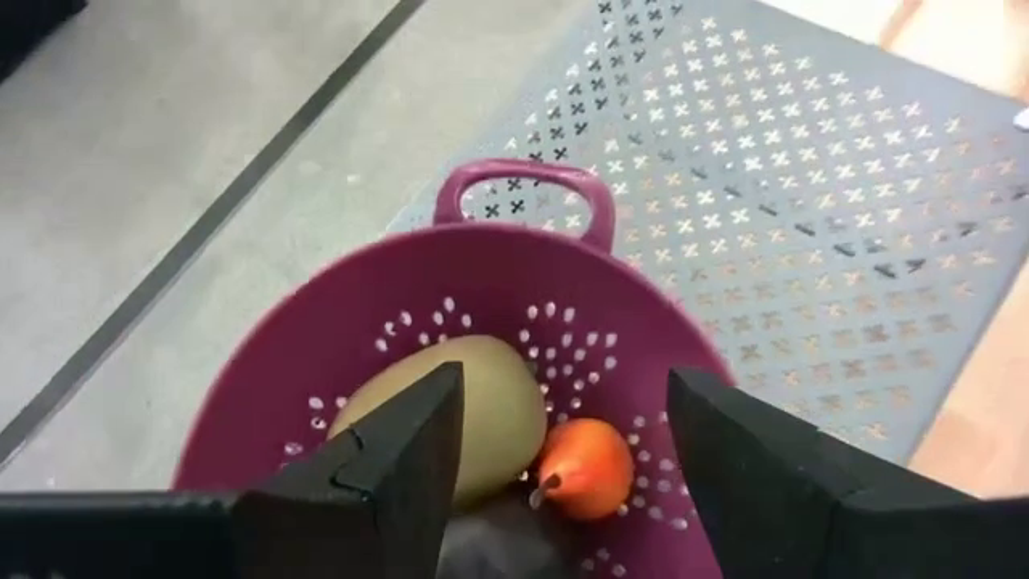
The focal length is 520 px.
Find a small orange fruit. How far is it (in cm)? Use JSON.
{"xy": [582, 468], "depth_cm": 16.5}
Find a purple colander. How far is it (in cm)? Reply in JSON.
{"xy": [323, 386], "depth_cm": 16.4}
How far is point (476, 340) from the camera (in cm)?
16.7
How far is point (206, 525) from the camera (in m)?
0.035
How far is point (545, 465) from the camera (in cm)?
16.8
